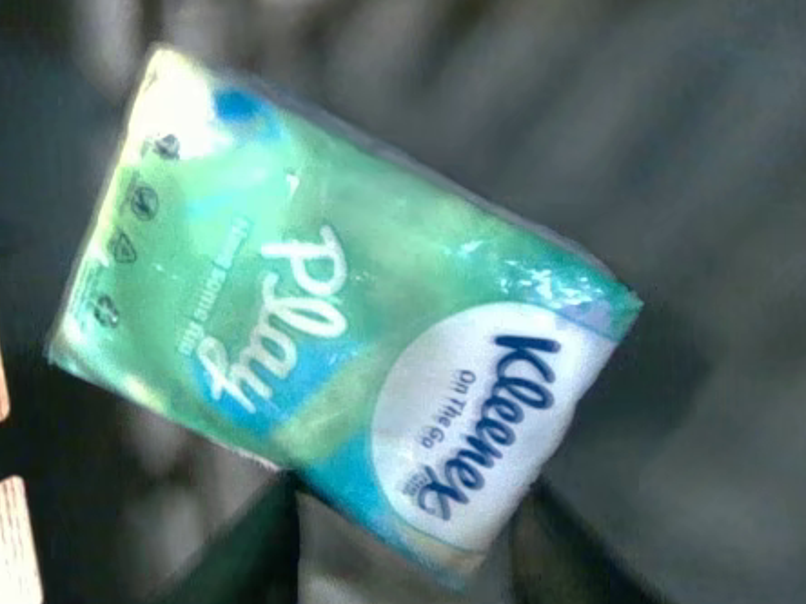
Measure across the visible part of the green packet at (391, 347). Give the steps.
Actual span ≈ 6.9 cm
Opposite edges: (105, 189), (559, 440)
Apparent span = √((559 - 105)² + (440 - 189)²) = 519 px
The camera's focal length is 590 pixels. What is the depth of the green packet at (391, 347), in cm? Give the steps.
Distance = focal length · actual span / apparent span = 590 · 6.9 / 519 = 7.8 cm
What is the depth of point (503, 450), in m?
0.07
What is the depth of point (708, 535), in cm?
10.4
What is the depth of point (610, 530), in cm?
10.6
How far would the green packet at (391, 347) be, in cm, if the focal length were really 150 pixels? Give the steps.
Distance = focal length · actual span / apparent span = 150 · 6.9 / 519 = 2.0 cm
